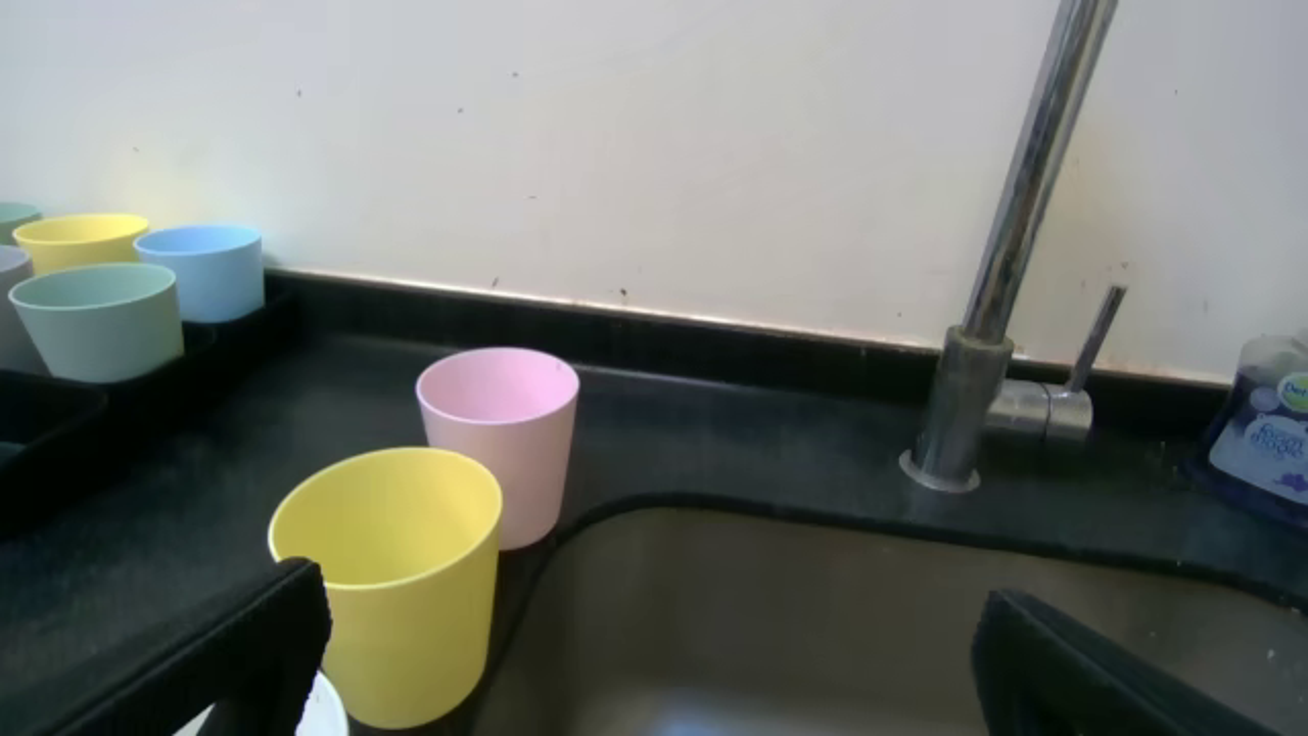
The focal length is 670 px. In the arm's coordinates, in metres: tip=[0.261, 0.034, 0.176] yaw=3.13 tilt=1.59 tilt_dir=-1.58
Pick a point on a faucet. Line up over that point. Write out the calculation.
Faucet: at (977, 401)
Spot straight below the gripper: below the picture
Error right in the picture ≈ 0.186 m
Error up in the picture ≈ 0.264 m
Picture right, in the arm's axes = (cos(yaw), sin(yaw)) = (cos(3.13), sin(3.13)) = (-1.000, 0.012)
Picture up, in the arm's axes = (-sin(yaw), cos(yaw)) = (-0.012, -1.000)
Move = error right · picture right + error up · picture up = 0.186 · (-1.000, 0.012) + 0.264 · (-0.012, -1.000) = (-0.189, -0.262) m
Goal = tip + move = (0.261, 0.034) + (-0.189, -0.262) = (0.072, -0.228) m
Length of the move = √((-0.189)² + (-0.262)²) = 0.323 m
Lined up before moving (within 0.02 m)? 0.323 ≥ 0.02, so no
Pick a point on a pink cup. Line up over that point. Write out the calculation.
Pink cup: at (497, 391)
Spot straight below the gripper: below the picture
Error right in the picture ≈ -0.083 m
Error up in the picture ≈ 0.235 m
Picture right, in the arm's axes = (cos(yaw), sin(yaw)) = (cos(3.13), sin(3.13)) = (-1.000, 0.012)
Picture up, in the arm's axes = (-sin(yaw), cos(yaw)) = (-0.012, -1.000)
Move = error right · picture right + error up · picture up = -0.083 · (-1.000, 0.012) + 0.235 · (-0.012, -1.000) = (0.080, -0.236) m
Goal = tip + move = (0.261, 0.034) + (0.080, -0.236) = (0.341, -0.202) m
Length of the move = √(0.080² + (-0.236)²) = 0.249 m
Lined up before moving (within 0.02 m)? 0.249 ≥ 0.02, so no
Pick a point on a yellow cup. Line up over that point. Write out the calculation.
Yellow cup: at (393, 518)
Spot straight below the gripper: below the picture
Error right in the picture ≈ -0.105 m
Error up in the picture ≈ 0.140 m
Picture right, in the arm's axes = (cos(yaw), sin(yaw)) = (cos(3.13), sin(3.13)) = (-1.000, 0.012)
Picture up, in the arm's axes = (-sin(yaw), cos(yaw)) = (-0.012, -1.000)
Move = error right · picture right + error up · picture up = -0.105 · (-1.000, 0.012) + 0.140 · (-0.012, -1.000) = (0.103, -0.141) m
Goal = tip + move = (0.261, 0.034) + (0.103, -0.141) = (0.364, -0.107) m
Length of the move = √(0.103² + (-0.141)²) = 0.175 m
Lined up before moving (within 0.02 m)? 0.175 ≥ 0.02, so no
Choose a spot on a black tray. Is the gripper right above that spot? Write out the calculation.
Black tray: at (78, 426)
Spot straight below the gripper: below the picture
Error right in the picture ≈ -0.294 m
Error up in the picture ≈ 0.211 m
Picture right, in the arm's axes = (cos(yaw), sin(yaw)) = (cos(3.13), sin(3.13)) = (-1.000, 0.012)
Picture up, in the arm's axes = (-sin(yaw), cos(yaw)) = (-0.012, -1.000)
Move = error right · picture right + error up · picture up = -0.294 · (-1.000, 0.012) + 0.211 · (-0.012, -1.000) = (0.291, -0.215) m
Goal = tip + move = (0.261, 0.034) + (0.291, -0.215) = (0.552, -0.181) m
Length of the move = √(0.291² + (-0.215)²) = 0.362 m
Lined up (within 0.02 m)? 0.362 ≥ 0.02, so no
